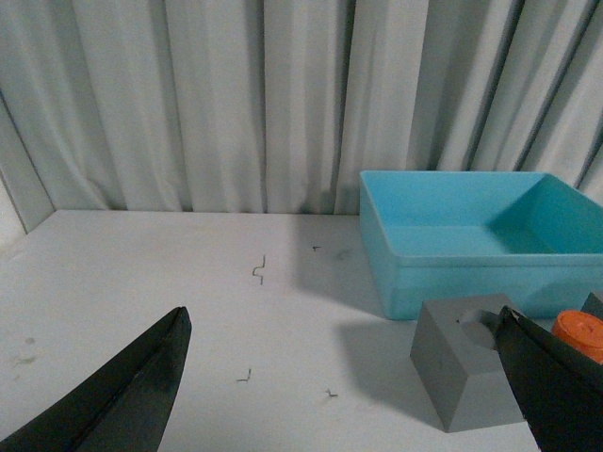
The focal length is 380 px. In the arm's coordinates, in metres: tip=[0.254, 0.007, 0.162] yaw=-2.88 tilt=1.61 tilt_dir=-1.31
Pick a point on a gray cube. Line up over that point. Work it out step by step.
Gray cube: at (453, 353)
Where the gripper would land: below the picture
Error right in the picture ≈ 0.127 m
Error up in the picture ≈ 0.149 m
Picture right, in the arm's axes = (cos(yaw), sin(yaw)) = (cos(-2.88), sin(-2.88)) = (-0.966, -0.259)
Picture up, in the arm's axes = (-sin(yaw), cos(yaw)) = (0.259, -0.966)
Move = error right × picture right + error up × picture up = 0.127 × (-0.966, -0.259) + 0.149 × (0.259, -0.966) = (-0.084, -0.177) m
Target = tip + move = (0.254, 0.007) + (-0.084, -0.177) = (0.170, -0.170) m
Distance to move = √((-0.084)² + (-0.177)²) = 0.196 m
Lined up already (within 0.02 m)? 0.196 ≥ 0.02, so no
